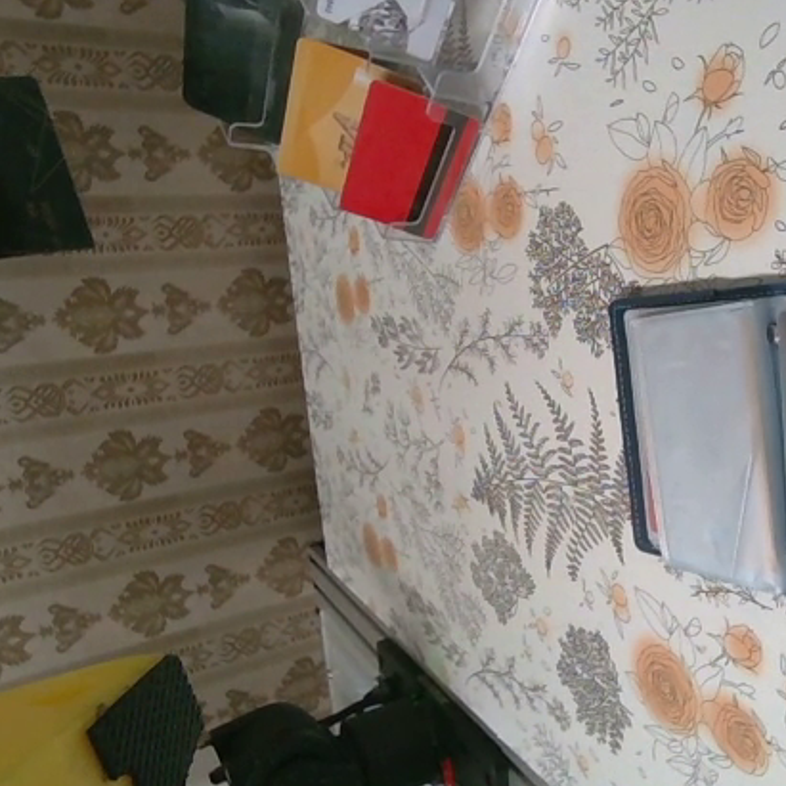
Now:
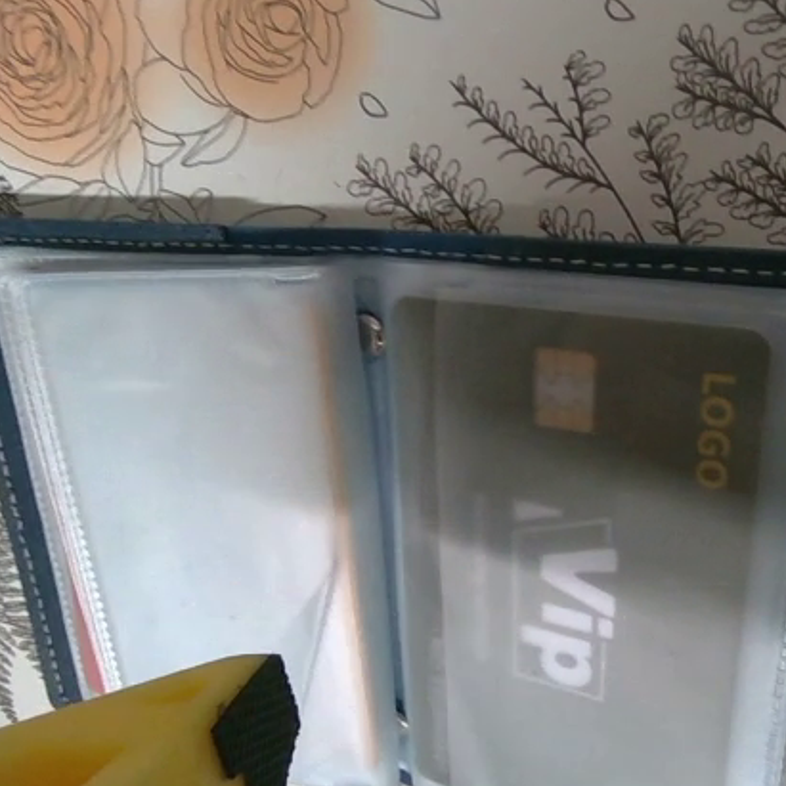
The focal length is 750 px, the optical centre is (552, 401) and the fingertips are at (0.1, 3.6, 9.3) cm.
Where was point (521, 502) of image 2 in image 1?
out of view
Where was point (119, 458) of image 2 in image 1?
[668, 401]
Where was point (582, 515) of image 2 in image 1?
out of view
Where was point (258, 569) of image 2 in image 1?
[721, 454]
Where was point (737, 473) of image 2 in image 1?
out of view
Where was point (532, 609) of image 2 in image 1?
out of view
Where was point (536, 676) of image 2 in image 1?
out of view
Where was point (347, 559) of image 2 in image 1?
[761, 448]
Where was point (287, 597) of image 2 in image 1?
[733, 469]
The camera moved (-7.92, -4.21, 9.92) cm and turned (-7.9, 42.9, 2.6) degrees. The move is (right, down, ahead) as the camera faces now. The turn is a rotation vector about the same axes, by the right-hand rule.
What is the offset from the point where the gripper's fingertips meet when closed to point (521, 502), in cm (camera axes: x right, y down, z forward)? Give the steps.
In image 1: out of view, so can't triangulate
Estimated depth: about 10.6 cm
Right of the camera = (x - centre x) * depth / focal length = (521 - 552) * 10.6 / 750 = -0.4 cm
Down from the camera = (y - centre y) * depth / focal length = (502 - 401) * 10.6 / 750 = 1.4 cm
From the fingertips = (right, down, depth) - fingertips = (-0.4, 1.4, 10.6) - (0.1, 3.6, 9.3) = (-0.5, -2.2, 1.3) cm
Between the fingers? no
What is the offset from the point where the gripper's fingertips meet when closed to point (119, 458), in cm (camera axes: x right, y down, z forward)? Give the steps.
In image 1: (668, 401)
Lens distortion: small
Without the rotation = (668, 401) rotated by (7.9, -42.9, -2.6) degrees = (38, 290)
Shift in y = 290 - 458 = -168 px
Pixels from centre = 290 - 401 = -111 px
Depth = (focal length * move down - pixels from centre * move ahead) / shift = (750 * (-4.21) - (-111) * 9.92) / (-168) = (-3157.5 - (-1101.12)) / (-168) = -2056.38 / (-168) = 12.2 cm
Right of the camera = (x - centre x) * depth / focal length = (119 - 552) * 12.2 / 750 = -7.0 cm
Down from the camera = (y - centre y) * depth / focal length = (458 - 401) * 12.2 / 750 = 0.9 cm
From the fingertips = (right, down, depth) - fingertips = (-7.0, 0.9, 12.2) - (0.1, 3.6, 9.3) = (-7.1, -2.7, 2.9) cm
Between the fingers? no
